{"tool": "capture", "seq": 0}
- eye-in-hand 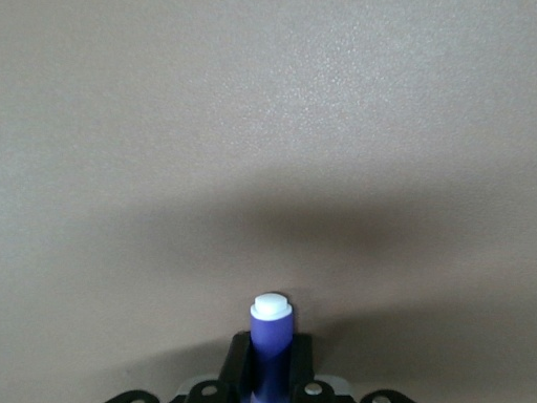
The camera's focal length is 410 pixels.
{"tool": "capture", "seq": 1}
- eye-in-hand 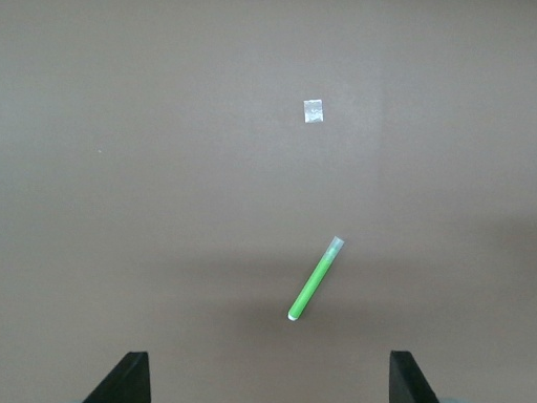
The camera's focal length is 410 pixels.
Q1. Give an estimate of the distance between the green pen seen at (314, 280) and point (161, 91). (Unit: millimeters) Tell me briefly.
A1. 334 mm

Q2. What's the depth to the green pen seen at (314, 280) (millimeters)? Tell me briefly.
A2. 554 mm.

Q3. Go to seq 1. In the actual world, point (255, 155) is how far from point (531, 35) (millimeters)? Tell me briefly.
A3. I get 395 mm.

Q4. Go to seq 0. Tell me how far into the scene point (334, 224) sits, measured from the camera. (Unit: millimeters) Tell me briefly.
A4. It's about 145 mm away.

